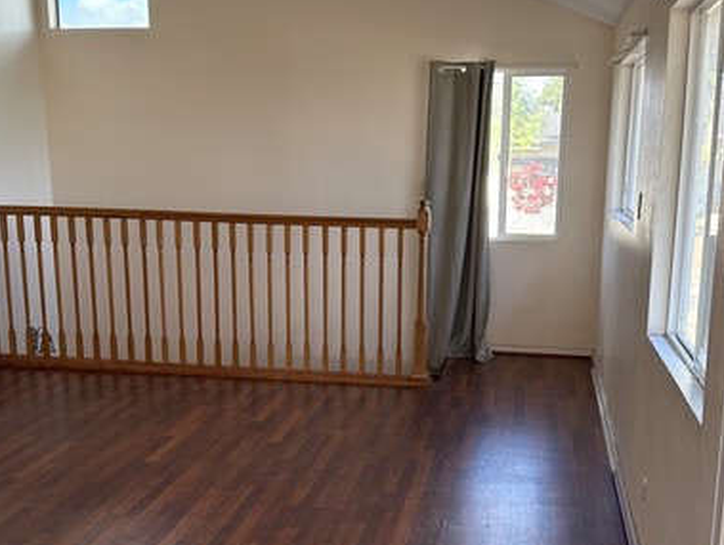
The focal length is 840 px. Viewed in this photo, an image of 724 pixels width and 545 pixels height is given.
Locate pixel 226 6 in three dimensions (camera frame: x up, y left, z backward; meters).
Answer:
(1.92, 0.98, -6.33)

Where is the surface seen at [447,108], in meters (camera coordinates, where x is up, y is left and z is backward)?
(1.14, -0.61, -5.94)

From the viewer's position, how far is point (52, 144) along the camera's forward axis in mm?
6709

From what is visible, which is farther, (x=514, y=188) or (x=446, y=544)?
(x=514, y=188)

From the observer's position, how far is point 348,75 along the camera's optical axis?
245 inches

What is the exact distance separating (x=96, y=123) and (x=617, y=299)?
4257 mm

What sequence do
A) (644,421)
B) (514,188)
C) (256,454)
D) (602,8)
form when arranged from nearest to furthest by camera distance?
(644,421) < (256,454) < (602,8) < (514,188)

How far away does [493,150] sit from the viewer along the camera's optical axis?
6.15m

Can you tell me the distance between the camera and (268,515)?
3.38 meters

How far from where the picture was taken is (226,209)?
6554 mm

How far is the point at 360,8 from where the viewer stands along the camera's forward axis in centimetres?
614

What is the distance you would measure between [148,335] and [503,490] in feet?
9.41

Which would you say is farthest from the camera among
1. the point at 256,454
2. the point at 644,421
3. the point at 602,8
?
the point at 602,8

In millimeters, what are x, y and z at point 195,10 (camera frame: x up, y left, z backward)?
(1911, 1214, -6391)

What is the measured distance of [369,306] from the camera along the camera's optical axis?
637cm

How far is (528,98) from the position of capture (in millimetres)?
6062

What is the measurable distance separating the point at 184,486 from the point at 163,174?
3467 mm

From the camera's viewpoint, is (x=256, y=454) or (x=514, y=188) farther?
(x=514, y=188)

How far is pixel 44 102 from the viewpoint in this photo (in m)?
6.67

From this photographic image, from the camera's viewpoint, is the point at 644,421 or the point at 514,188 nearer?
the point at 644,421

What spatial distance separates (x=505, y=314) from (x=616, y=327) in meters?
1.87

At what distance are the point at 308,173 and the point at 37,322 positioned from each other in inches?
93.3

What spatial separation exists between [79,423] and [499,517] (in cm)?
241
